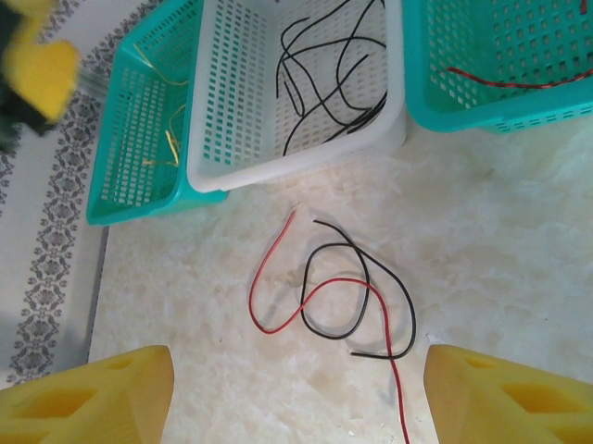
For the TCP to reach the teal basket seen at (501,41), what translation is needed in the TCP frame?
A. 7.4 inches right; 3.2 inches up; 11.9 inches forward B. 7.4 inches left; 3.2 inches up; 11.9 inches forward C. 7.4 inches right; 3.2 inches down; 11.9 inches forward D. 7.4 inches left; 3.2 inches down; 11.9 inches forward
A. 7.4 inches right; 3.2 inches up; 11.9 inches forward
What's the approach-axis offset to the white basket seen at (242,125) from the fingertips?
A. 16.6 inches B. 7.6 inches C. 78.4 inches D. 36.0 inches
A. 16.6 inches
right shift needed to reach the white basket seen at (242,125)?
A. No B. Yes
A. No
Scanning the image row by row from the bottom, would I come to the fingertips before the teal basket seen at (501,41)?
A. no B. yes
B. yes
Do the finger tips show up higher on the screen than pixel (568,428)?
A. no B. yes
B. yes
